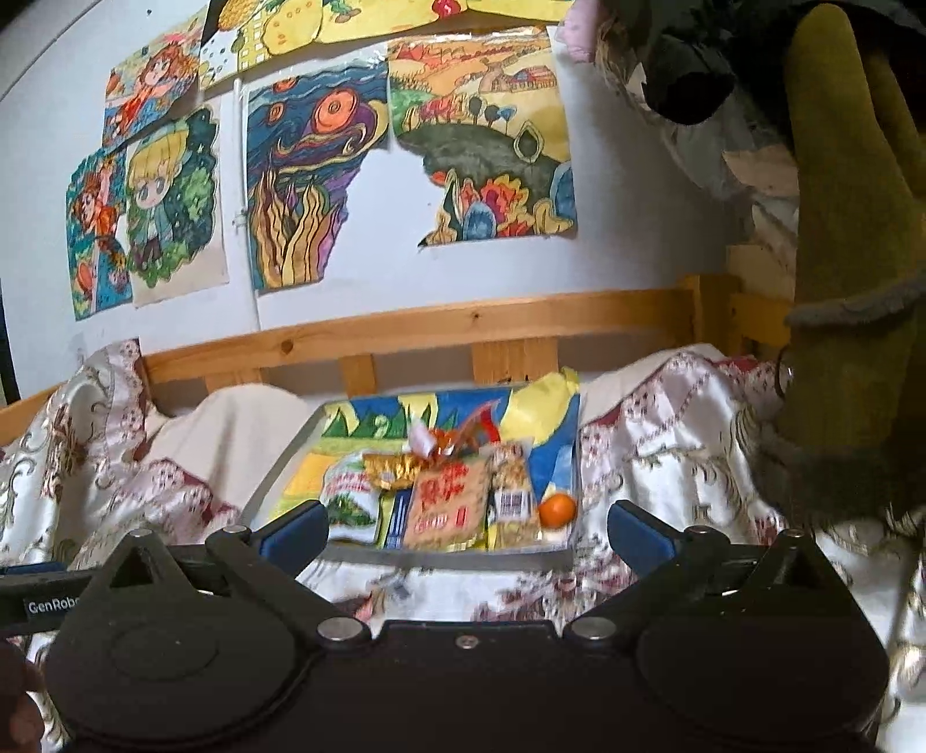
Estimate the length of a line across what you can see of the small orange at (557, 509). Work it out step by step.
Physical span: about 3.3 cm
Opposite edges: (540, 519), (574, 501)
Span in pixels = sqrt((574 - 540)^2 + (519 - 501)^2) = 38 px
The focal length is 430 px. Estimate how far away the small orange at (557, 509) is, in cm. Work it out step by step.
Distance from the camera = focal length * physical span / span in pixels = 430 * 3.3 / 38 = 37.3 cm
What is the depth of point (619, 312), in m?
0.56
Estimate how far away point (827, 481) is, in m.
0.19
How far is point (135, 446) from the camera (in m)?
0.49
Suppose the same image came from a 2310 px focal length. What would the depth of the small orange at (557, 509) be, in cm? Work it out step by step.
Distance from the camera = focal length * physical span / span in pixels = 2310 * 3.3 / 38 = 200.6 cm
